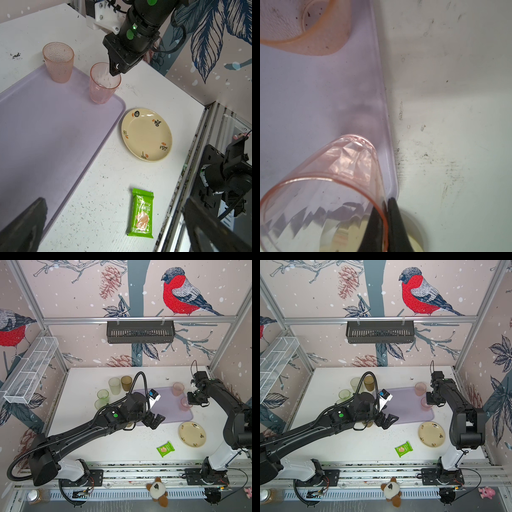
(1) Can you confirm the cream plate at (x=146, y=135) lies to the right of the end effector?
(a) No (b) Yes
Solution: (b) Yes
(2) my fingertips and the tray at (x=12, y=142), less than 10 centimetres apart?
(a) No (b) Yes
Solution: (a) No
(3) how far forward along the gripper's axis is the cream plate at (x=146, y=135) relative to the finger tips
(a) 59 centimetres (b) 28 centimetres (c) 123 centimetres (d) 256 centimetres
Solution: (b) 28 centimetres
